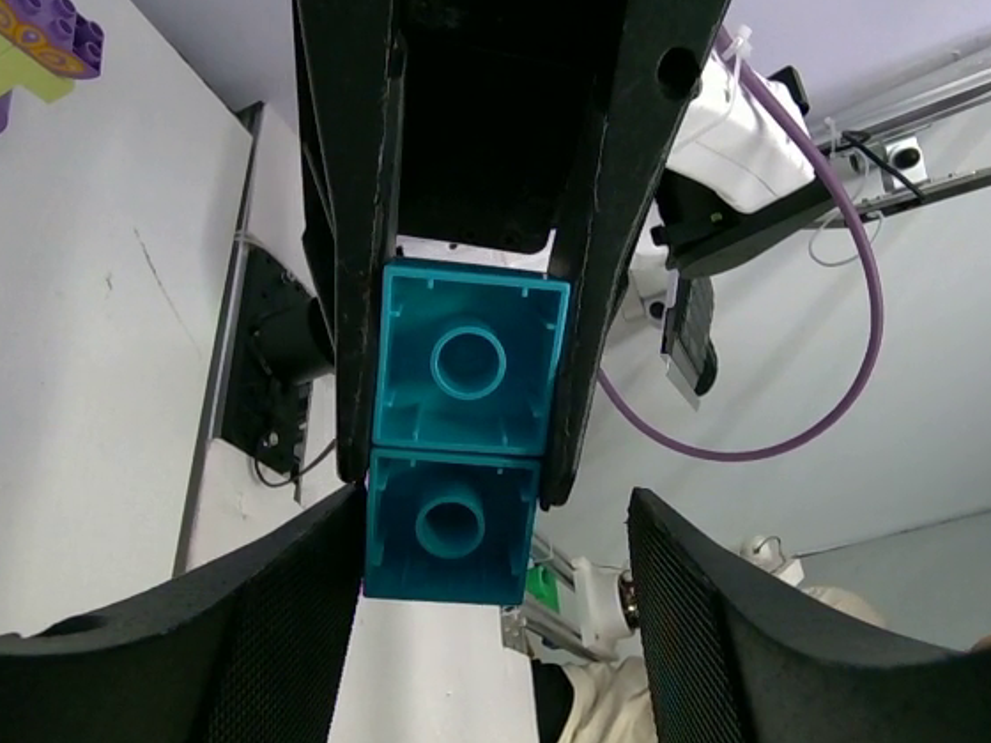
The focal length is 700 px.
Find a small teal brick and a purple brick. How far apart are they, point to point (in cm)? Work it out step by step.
Small teal brick: at (473, 335), depth ~ 12.2 cm
Purple brick: at (39, 20), depth ~ 33.7 cm
Gap in the image plane ~ 29.1 cm
Depth gap = 33.7 - 12.2 = 21.5 cm
Straight-line distance = sqrt(gap in the image plane**2 + depth gap**2) = sqrt(29.1**2 + 21.5**2) = 36.2 cm
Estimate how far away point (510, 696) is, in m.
0.838
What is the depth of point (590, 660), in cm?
108.1
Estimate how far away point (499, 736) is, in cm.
78.1
